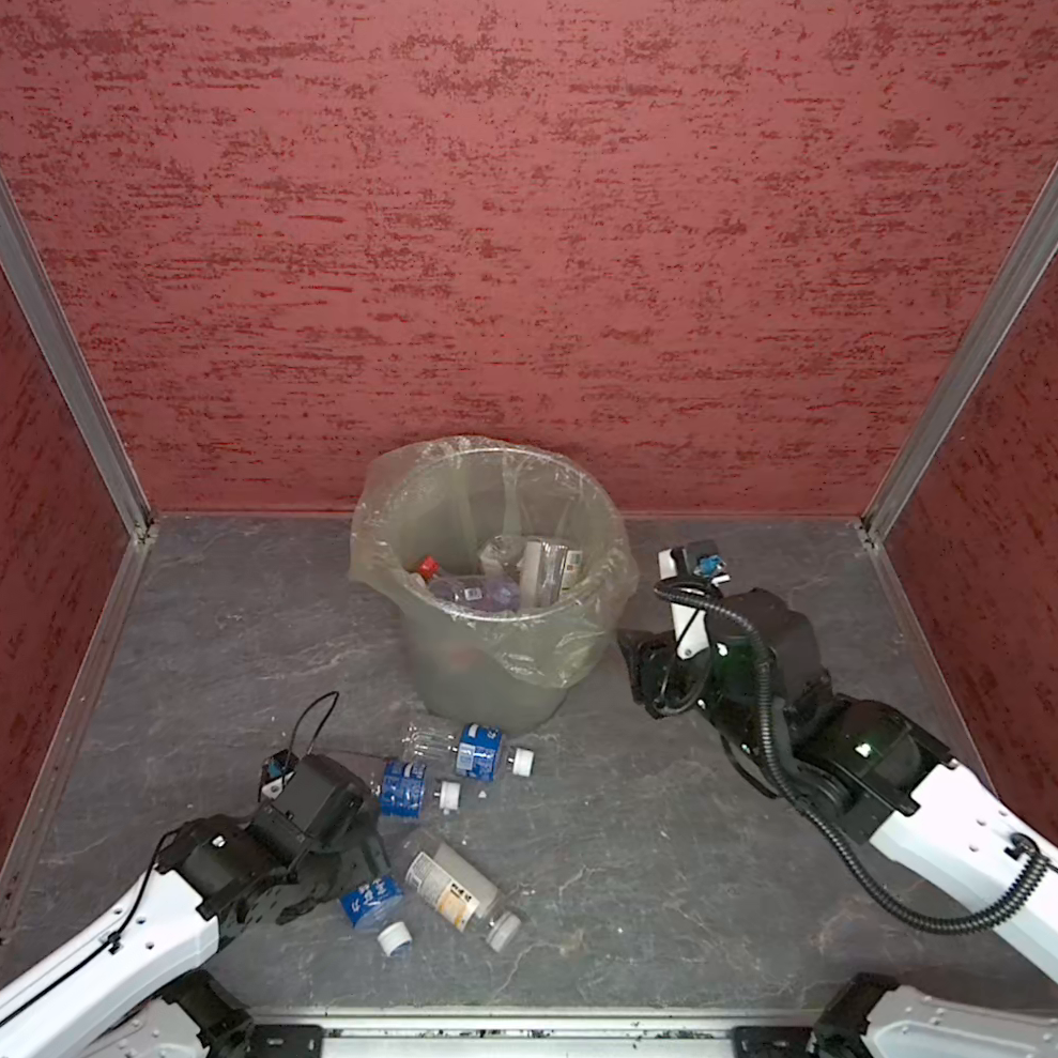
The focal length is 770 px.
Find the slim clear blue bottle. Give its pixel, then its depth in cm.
(501, 594), 95.8 cm
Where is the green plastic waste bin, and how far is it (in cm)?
(456, 538), 100.4 cm
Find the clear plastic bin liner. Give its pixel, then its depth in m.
(434, 495), 0.939 m
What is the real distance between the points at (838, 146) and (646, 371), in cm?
32.6
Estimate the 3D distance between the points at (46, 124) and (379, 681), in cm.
73.9
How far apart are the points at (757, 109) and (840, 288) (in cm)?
25.7
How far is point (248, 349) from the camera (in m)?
1.039
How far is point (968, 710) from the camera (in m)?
1.065
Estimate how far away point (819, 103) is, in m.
0.799
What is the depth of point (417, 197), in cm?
86.9
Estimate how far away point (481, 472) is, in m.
0.922
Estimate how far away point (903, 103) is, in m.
0.801
